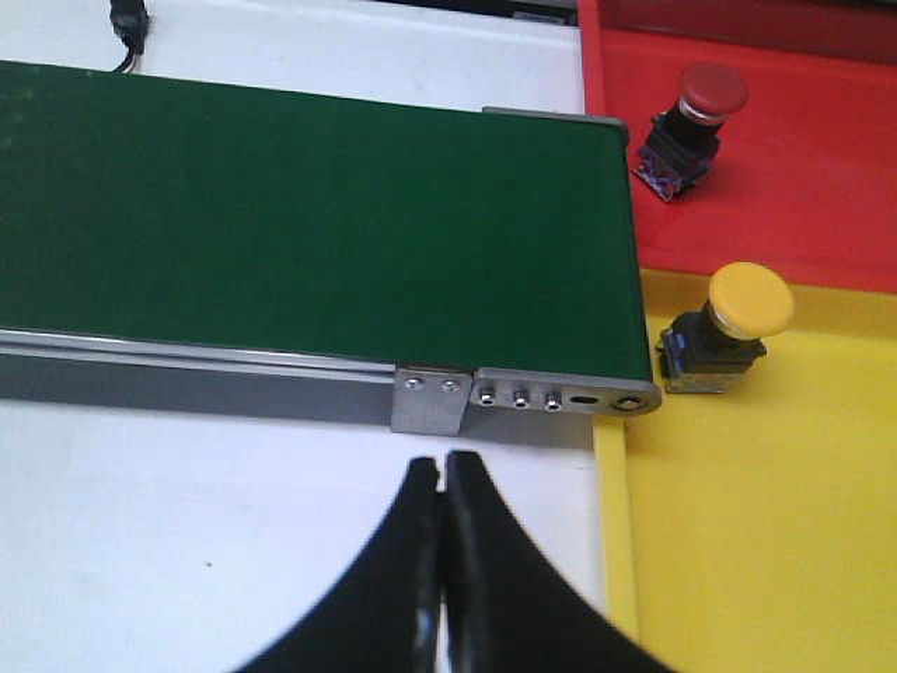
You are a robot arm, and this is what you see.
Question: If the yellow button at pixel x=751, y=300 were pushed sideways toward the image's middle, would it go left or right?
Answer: left

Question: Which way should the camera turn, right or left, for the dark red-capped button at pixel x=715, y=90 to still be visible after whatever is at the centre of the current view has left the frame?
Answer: right

